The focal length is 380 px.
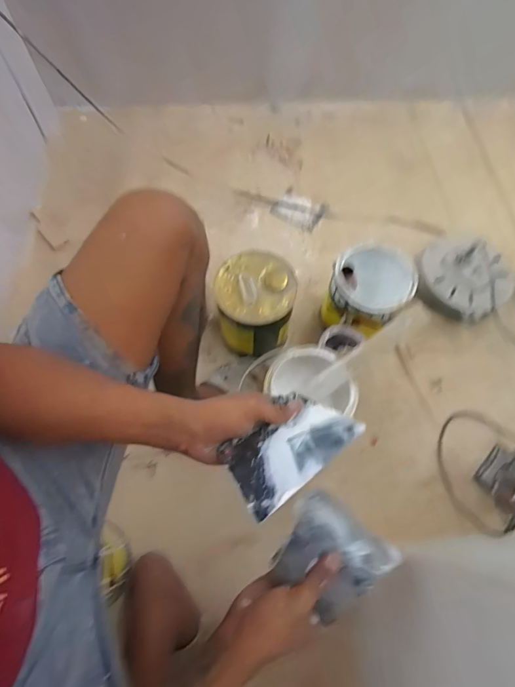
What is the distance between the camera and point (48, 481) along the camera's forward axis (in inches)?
17.73

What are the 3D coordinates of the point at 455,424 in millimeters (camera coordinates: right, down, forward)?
(444, 181, 845)

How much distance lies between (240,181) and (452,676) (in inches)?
50.01

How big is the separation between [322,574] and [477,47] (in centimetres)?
158.9

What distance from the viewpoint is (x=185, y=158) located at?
3.978 feet

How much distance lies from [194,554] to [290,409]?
1.642ft

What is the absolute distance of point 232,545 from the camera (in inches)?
29.87

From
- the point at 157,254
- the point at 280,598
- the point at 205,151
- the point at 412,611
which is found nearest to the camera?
the point at 280,598

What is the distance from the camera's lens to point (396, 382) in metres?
0.875

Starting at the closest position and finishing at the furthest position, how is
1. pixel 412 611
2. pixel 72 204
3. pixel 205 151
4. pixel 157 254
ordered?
pixel 157 254 < pixel 412 611 < pixel 72 204 < pixel 205 151

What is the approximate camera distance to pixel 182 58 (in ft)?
4.093

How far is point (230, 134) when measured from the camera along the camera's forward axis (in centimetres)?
120.6

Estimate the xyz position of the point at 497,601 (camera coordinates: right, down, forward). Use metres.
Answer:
(0.540, 0.580, 0.849)

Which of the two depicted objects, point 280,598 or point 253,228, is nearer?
point 280,598

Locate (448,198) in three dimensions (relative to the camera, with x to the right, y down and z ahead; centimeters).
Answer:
(55.4, -41.9, 109.4)

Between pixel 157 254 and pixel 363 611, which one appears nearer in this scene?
pixel 157 254

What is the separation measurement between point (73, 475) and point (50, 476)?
2.7 centimetres

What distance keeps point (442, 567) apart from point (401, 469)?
382 mm

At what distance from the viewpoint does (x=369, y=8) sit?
65.0 centimetres

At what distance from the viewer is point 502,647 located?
0.775 m

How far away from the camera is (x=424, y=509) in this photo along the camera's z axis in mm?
769

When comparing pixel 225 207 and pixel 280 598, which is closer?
pixel 280 598

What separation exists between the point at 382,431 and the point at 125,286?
62.6 cm
